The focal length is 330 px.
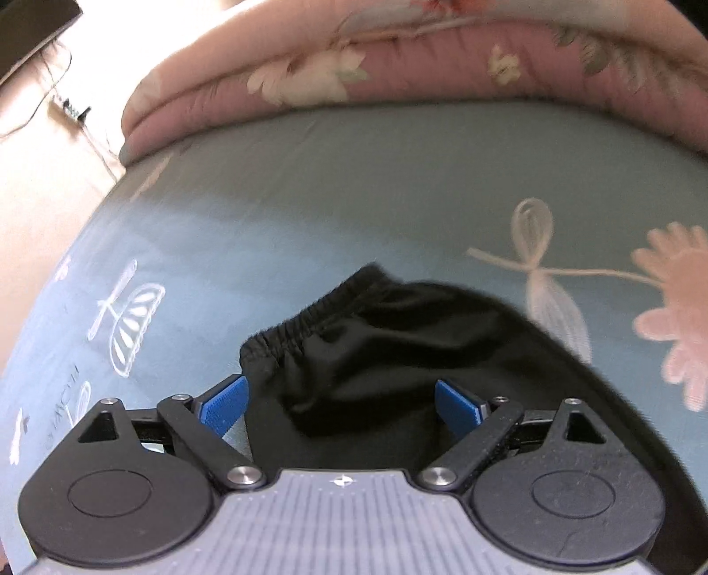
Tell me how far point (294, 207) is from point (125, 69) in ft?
4.72

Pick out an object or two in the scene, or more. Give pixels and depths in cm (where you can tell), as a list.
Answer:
- gathered leg cuff (319, 319): 19.2 cm
- floor (36, 186)

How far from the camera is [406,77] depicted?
0.969ft

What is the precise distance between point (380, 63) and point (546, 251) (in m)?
0.28

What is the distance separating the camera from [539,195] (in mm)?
202

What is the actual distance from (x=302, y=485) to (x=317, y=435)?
0.331ft

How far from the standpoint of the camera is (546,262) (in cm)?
17.6

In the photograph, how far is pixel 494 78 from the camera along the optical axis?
0.813ft

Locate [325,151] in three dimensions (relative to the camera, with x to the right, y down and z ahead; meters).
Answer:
(-0.017, -0.159, 0.322)

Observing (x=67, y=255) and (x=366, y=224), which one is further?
(x=67, y=255)

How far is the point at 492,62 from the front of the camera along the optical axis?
23.6 cm

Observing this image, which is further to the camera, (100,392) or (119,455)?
(100,392)

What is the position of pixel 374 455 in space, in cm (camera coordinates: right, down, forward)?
(1.5, 7.0, 13.9)

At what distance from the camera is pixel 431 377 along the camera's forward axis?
143mm

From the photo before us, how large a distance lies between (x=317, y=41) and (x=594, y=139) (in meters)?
0.33

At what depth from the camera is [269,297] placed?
244mm

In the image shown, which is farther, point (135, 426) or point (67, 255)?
point (67, 255)

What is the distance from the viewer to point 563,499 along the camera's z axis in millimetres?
44
